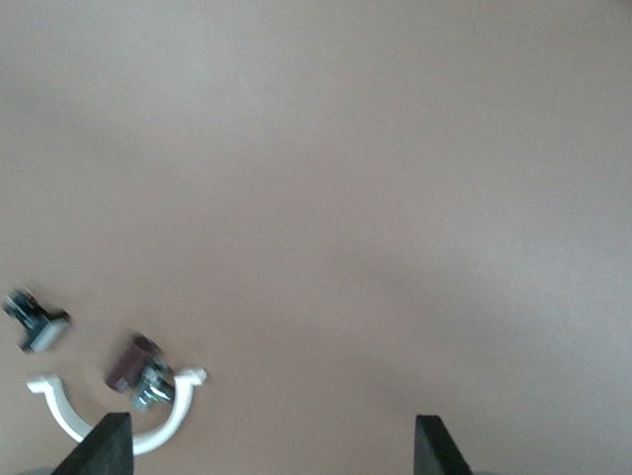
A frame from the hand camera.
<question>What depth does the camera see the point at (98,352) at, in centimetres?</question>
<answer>It's roughly 53.9 centimetres from the lens.</answer>
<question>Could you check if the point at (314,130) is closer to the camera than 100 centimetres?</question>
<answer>yes</answer>
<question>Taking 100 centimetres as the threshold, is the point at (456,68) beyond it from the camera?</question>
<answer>no</answer>
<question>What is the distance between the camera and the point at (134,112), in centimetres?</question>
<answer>50.3 centimetres, roughly.</answer>
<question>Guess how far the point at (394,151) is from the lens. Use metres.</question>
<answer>Around 0.502 metres.</answer>
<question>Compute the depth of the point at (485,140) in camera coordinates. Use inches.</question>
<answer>19.6 inches.</answer>
